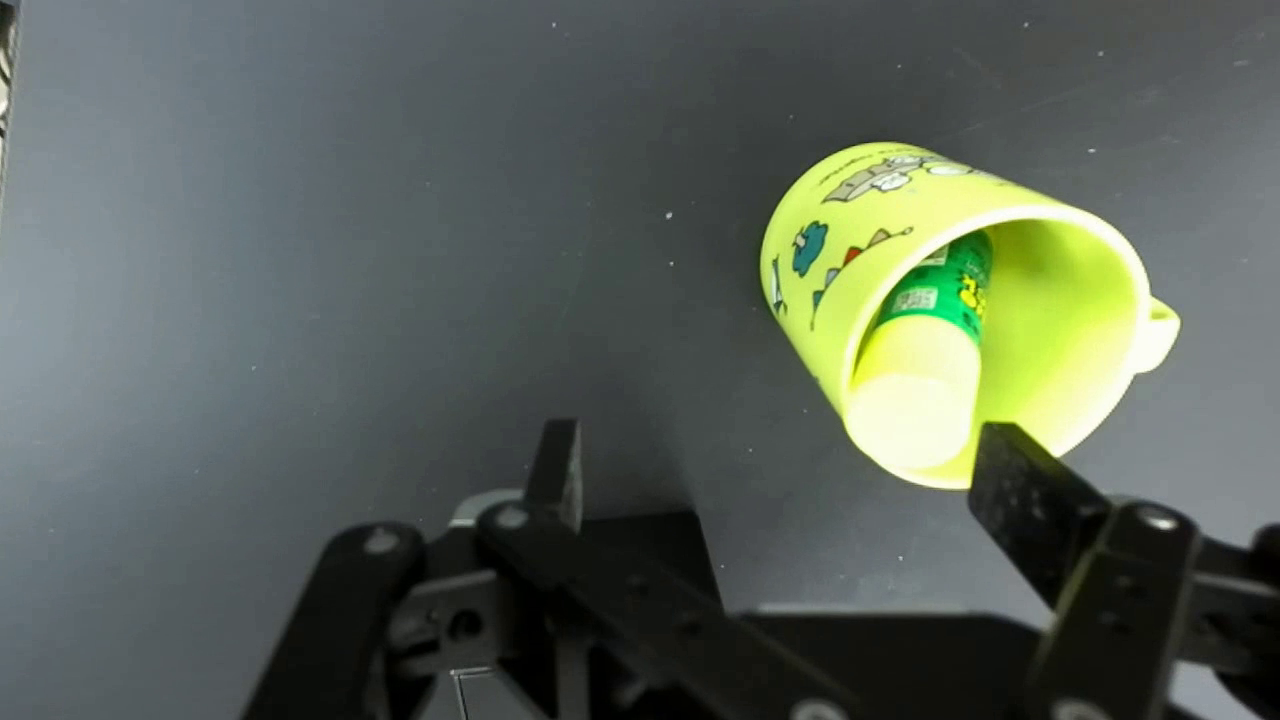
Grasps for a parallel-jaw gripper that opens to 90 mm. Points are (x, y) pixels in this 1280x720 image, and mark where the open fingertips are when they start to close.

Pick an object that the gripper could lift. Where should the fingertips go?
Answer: [[1019, 418], [1023, 151]]

